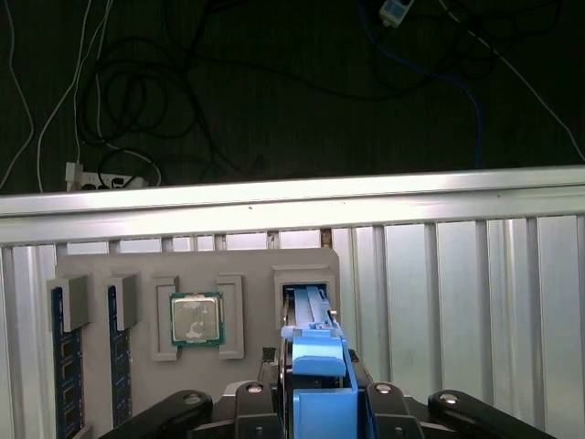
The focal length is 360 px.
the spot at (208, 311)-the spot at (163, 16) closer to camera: The spot at (208, 311).
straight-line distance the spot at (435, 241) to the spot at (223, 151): 91.7cm.
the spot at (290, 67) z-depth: 110.5cm.
